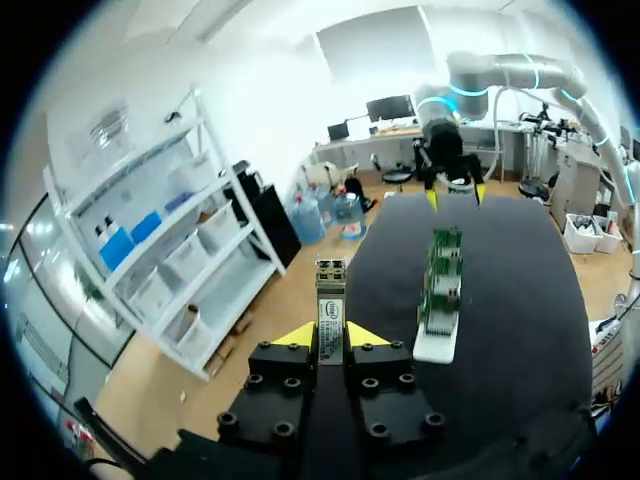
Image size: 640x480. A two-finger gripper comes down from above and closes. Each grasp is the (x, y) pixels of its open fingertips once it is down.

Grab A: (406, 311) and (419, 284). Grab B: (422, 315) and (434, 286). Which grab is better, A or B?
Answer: B

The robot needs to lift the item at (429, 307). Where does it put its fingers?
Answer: [[413, 299], [470, 303]]

